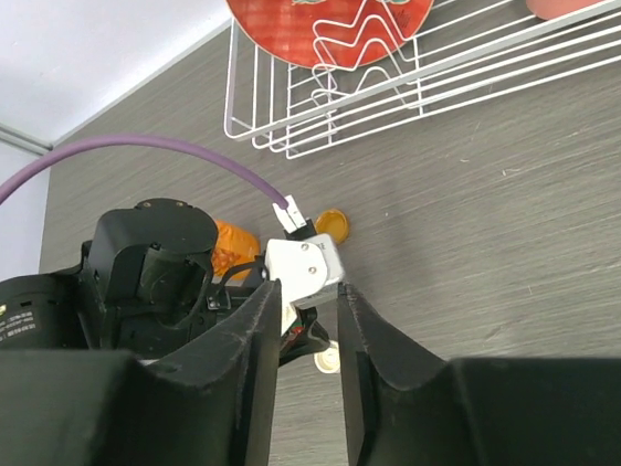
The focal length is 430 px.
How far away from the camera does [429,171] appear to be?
453mm

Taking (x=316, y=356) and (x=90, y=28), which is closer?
(x=316, y=356)

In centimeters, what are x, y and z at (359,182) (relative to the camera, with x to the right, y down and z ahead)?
(5.6, -5.7, 49.6)

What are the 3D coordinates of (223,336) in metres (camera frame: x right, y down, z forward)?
(-0.019, 0.022, 0.094)

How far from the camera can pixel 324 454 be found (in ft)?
1.427

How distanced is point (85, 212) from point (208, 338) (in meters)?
0.819

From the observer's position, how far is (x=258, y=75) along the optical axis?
2.103 ft

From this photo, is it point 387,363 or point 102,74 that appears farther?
point 102,74

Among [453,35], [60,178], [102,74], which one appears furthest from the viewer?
[60,178]

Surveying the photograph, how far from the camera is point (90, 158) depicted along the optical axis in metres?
0.854

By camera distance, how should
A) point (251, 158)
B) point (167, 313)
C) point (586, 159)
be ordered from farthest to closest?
point (251, 158)
point (586, 159)
point (167, 313)

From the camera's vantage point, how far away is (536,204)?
387 mm

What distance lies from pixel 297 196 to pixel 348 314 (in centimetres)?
43.1

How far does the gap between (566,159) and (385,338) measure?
370 millimetres

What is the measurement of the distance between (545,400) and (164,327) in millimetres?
291

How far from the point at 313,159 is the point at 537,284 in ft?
0.958

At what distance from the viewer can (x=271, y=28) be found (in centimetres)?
49.3

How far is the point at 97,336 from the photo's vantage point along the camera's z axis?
0.897 ft

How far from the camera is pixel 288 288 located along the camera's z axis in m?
0.293

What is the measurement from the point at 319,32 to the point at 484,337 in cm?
36.7

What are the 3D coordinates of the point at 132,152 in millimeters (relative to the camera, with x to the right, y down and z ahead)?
(-317, -142, 772)

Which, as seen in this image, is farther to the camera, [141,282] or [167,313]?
[167,313]

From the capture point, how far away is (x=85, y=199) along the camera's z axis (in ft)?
2.693
